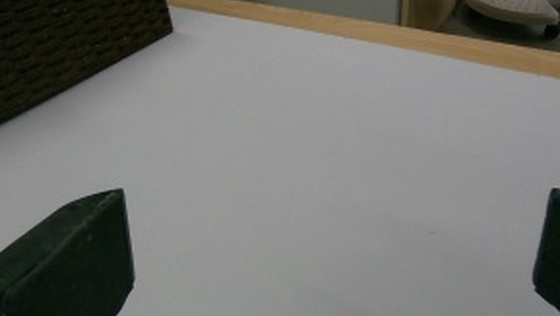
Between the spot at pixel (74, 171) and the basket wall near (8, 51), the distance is 154mm.
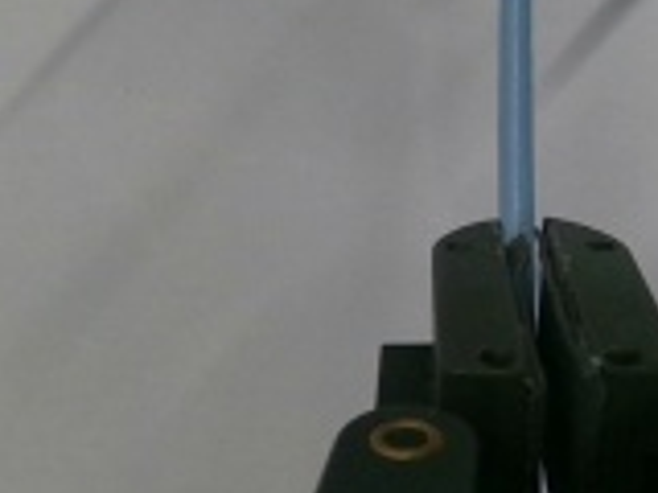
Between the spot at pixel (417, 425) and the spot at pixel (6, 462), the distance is 106mm.
